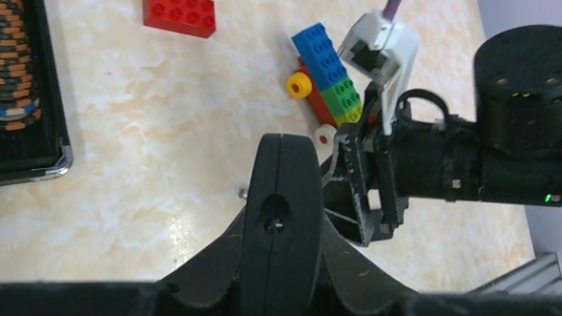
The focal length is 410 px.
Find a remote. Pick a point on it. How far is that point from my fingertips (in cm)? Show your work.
Where the fingertips would meet: pixel (282, 213), depth ≈ 14.9 cm
Remote: pixel (281, 189), depth ≈ 7.3 cm
Ahead = object depth − fingertip depth = 7.3 − 14.9 = -7.6 cm
Right of the fingertips ≈ 0.0 cm
Down from the fingertips ≈ -1.4 cm
Distance = √(ahead² + right² + down²) = √((-7.6)² + 0.0² + (-1.4)²) = 7.7 cm
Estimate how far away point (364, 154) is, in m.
0.293
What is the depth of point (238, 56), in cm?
42.5
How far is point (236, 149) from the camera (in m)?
0.402
